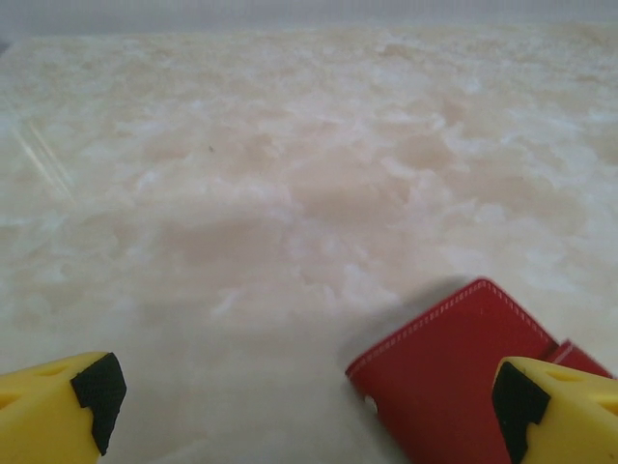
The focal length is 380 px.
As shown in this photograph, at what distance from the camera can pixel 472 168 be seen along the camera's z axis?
0.240m

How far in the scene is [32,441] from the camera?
66 millimetres

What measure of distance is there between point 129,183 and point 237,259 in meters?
0.095

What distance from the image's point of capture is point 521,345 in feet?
0.489

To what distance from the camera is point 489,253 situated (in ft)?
0.647

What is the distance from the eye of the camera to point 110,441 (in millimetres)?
143

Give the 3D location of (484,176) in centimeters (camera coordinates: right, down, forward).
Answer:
(11.3, -3.7, 23.5)

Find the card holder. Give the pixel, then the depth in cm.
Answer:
(454, 377), 14.1 cm

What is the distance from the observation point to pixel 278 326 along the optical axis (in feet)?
0.567

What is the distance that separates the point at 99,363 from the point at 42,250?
15.2cm

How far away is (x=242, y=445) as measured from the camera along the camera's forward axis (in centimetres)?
14.2

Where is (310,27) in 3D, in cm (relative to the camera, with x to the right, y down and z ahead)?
(0.8, -21.0, 38.2)

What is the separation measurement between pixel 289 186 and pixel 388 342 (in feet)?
0.385

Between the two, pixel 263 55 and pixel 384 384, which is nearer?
pixel 384 384

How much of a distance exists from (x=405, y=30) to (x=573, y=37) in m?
0.158

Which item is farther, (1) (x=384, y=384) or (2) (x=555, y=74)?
(2) (x=555, y=74)

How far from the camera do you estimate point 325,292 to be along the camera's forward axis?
0.184m

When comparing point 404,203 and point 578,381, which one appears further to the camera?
point 404,203
